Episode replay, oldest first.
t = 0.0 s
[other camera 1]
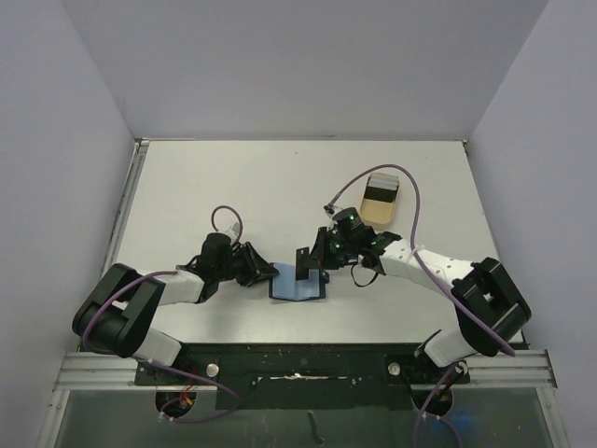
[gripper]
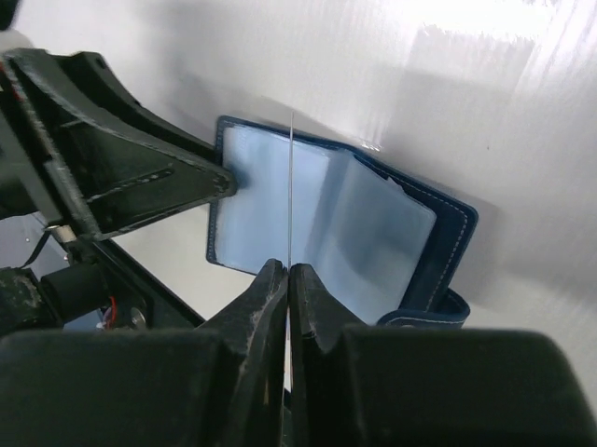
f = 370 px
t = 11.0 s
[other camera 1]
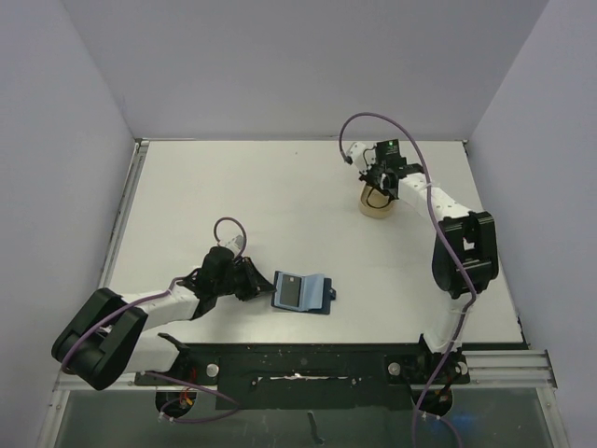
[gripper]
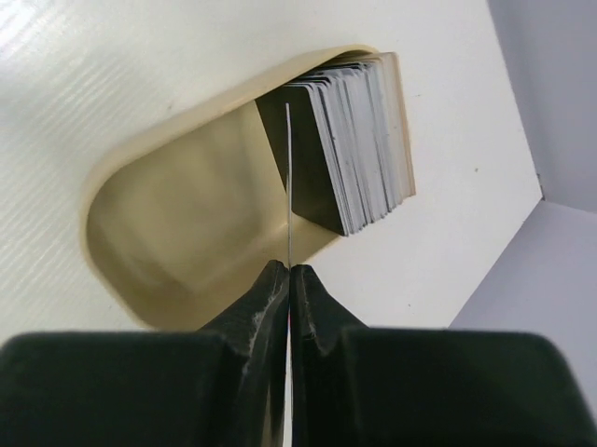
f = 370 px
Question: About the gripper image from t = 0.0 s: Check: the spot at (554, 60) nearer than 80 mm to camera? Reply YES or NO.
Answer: NO.

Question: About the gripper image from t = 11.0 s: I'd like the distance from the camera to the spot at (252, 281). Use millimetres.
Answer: 234

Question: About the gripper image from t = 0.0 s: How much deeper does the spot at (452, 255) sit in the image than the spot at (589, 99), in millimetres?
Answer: 36

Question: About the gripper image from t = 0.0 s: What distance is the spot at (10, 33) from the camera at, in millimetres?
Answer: 394

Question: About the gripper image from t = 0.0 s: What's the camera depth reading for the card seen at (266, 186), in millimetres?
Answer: 225

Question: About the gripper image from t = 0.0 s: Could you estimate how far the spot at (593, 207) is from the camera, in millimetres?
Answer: 149

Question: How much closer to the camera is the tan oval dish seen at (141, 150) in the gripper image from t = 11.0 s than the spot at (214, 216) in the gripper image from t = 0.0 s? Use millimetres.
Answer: 62

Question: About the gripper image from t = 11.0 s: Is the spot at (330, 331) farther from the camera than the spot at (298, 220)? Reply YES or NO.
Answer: NO.

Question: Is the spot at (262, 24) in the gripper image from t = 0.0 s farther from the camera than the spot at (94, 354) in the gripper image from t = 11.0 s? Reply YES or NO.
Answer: YES.

